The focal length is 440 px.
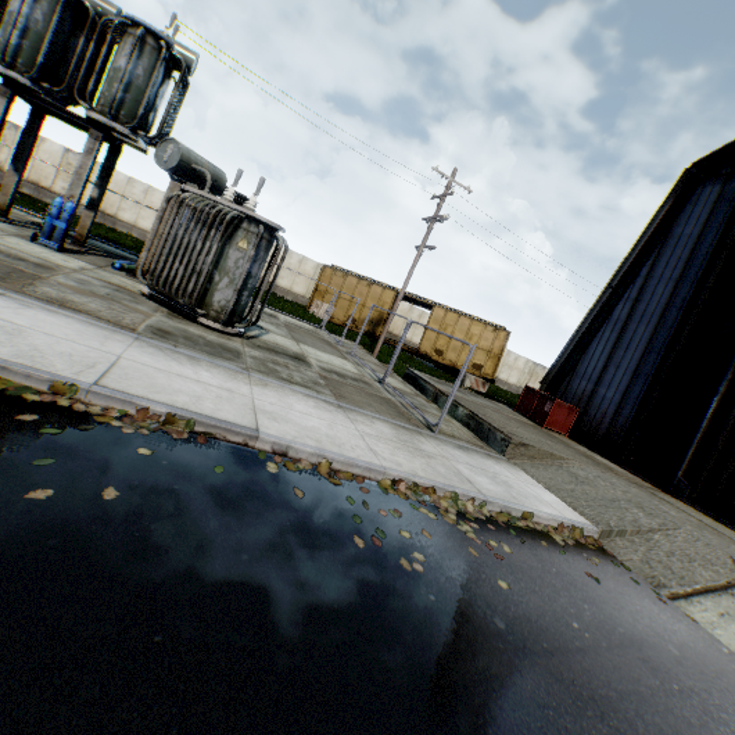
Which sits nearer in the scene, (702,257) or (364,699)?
(364,699)

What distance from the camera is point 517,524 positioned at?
703 cm

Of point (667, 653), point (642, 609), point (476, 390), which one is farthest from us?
point (476, 390)

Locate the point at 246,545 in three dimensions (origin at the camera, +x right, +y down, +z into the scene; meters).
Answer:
(-0.99, 1.46, 3.80)

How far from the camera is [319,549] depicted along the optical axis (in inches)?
164

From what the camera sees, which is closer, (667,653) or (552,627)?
(552,627)

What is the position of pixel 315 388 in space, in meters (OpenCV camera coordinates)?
(-1.06, 0.44, 9.37)

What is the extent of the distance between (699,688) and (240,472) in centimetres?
524

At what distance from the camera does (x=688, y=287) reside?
1433 centimetres

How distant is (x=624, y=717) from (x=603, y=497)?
654 centimetres

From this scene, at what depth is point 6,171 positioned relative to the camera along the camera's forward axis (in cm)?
2737

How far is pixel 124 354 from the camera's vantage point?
649cm

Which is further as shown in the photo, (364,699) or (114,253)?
(114,253)

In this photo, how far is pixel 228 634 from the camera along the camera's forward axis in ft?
9.49

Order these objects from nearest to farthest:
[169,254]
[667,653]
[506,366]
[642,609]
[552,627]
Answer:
[552,627]
[667,653]
[642,609]
[169,254]
[506,366]

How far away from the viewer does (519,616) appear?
4465 mm

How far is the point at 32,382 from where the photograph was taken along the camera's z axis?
189 inches

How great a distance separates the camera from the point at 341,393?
10.1m

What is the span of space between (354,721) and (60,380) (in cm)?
426

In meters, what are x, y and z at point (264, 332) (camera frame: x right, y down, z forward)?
(-3.17, -1.12, 13.92)

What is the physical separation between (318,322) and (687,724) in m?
22.4

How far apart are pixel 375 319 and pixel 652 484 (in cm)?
1863

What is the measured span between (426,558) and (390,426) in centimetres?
419
